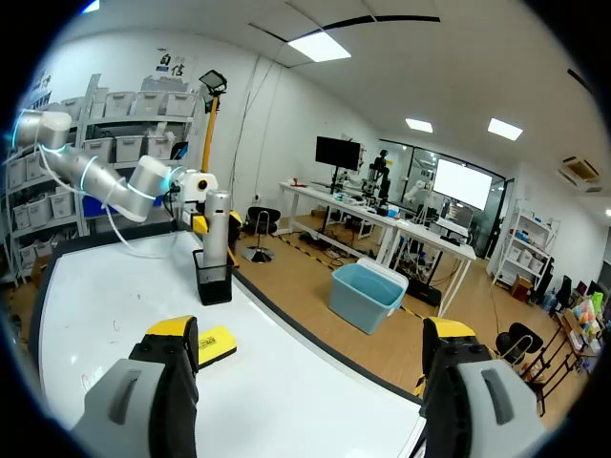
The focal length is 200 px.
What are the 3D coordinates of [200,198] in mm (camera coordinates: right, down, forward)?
(-243, -76, 392)

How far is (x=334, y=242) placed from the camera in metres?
2.64

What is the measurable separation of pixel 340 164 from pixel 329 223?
161.7 cm

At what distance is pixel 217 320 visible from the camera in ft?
1.13

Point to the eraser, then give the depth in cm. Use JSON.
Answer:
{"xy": [215, 346], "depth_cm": 25.8}

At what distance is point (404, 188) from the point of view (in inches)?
206.48

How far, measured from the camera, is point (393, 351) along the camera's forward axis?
1201 mm

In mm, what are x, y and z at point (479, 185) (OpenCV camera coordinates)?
(1625, -461, 1381)

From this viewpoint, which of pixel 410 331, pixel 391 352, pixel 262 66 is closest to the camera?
pixel 391 352

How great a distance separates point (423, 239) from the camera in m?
1.49

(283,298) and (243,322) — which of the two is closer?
(243,322)

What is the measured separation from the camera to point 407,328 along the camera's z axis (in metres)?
1.45

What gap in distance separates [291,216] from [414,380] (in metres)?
2.56

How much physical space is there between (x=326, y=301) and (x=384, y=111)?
4101 millimetres

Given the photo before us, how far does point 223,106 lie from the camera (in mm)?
2030

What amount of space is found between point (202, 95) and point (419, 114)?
3770mm

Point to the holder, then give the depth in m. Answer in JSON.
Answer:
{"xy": [212, 282], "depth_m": 0.360}

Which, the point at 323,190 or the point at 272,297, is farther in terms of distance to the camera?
the point at 323,190

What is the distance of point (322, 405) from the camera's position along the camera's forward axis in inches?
8.61
